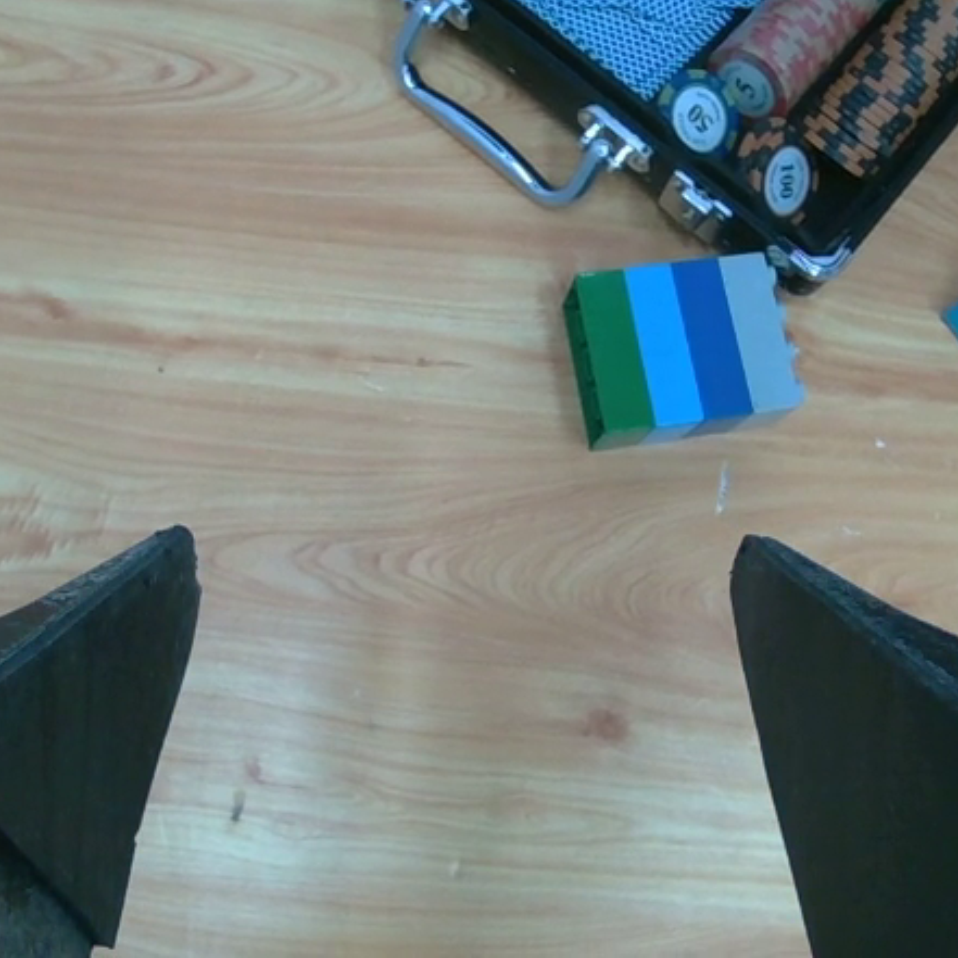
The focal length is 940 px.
Operator: If the robot must leave behind whichever item appears nearer the bottom of the photo, which of the dotted roll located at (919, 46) or the striped toy block located at (683, 355) does it take?
Robot: the dotted roll
Operator: If the hand sits mid-frame, which side of it, left or right, has less room to spare because of the dotted roll?
Robot: right
Operator: If the striped toy block located at (683, 355) and the dotted roll swapped places, which one would move rightward in the picture, the dotted roll or the striped toy block located at (683, 355)?
Robot: the striped toy block
